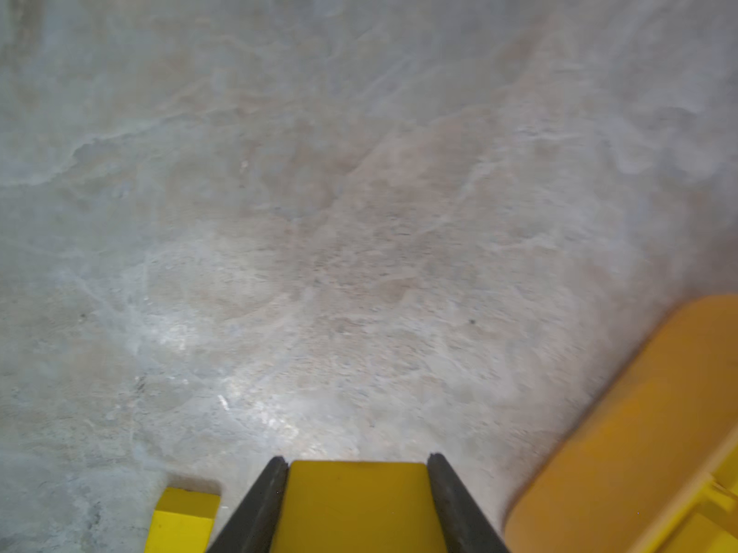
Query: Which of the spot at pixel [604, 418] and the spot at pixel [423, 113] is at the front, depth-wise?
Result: the spot at pixel [423, 113]
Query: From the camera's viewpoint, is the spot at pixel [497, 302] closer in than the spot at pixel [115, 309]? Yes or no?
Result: no
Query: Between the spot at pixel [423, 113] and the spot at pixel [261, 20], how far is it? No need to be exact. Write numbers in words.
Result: eight centimetres
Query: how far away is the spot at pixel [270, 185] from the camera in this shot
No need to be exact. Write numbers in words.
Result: fifteen centimetres
